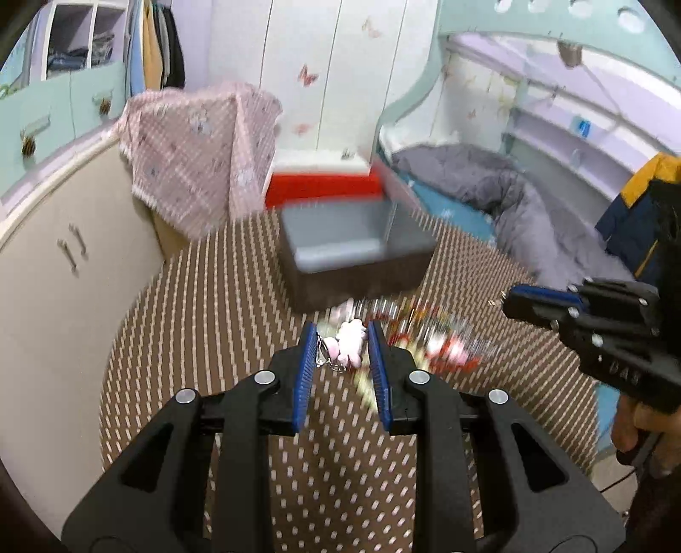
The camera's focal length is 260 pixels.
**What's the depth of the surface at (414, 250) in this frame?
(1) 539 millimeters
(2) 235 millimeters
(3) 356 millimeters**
2

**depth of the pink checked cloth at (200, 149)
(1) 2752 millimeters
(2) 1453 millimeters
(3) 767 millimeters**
3

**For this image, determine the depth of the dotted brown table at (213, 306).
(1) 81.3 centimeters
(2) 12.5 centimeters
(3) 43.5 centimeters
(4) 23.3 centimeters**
4

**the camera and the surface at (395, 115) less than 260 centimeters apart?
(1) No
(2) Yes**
2

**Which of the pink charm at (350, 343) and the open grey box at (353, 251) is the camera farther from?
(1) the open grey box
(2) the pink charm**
1

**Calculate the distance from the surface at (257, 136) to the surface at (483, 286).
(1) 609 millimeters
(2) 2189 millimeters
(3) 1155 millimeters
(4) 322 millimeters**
3

